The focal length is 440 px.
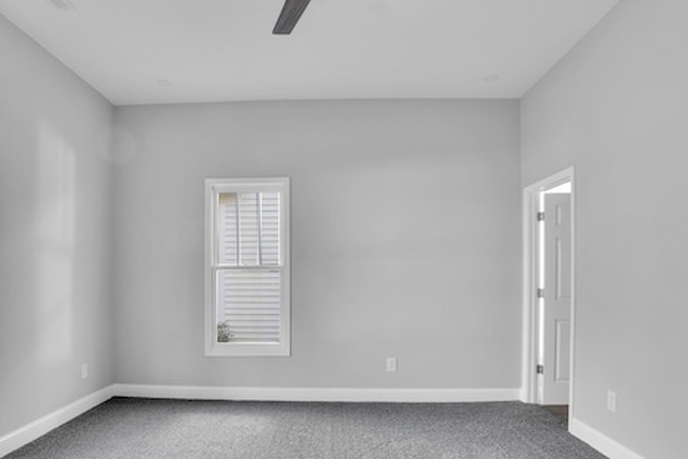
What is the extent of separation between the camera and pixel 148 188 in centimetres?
416

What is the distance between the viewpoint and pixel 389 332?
13.6 feet

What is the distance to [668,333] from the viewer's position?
8.14ft

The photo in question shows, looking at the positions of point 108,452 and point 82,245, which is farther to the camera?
point 82,245

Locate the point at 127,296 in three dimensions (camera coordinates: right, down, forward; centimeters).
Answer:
(-211, 66, 406)

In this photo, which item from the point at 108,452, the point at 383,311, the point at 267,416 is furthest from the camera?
the point at 383,311

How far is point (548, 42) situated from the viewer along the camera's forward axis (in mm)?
3417

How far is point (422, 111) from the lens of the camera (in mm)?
4353

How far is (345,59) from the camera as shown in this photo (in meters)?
3.53

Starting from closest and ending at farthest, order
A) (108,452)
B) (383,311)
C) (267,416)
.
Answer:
(108,452) → (267,416) → (383,311)

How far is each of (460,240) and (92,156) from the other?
3.46m

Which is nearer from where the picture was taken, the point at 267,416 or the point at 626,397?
the point at 626,397

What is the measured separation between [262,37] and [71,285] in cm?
245

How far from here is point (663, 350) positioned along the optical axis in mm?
2507

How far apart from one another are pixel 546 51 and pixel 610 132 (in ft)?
2.90

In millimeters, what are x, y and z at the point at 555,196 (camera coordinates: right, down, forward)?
(1876, -281, 4164)

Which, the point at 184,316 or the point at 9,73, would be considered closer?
the point at 9,73

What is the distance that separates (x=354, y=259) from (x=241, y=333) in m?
1.30

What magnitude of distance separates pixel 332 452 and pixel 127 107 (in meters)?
3.67

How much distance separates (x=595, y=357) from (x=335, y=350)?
2.06 meters

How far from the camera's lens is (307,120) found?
4.29m

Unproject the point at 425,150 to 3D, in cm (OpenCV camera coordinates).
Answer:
(75, -73, 432)

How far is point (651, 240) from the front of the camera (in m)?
2.65
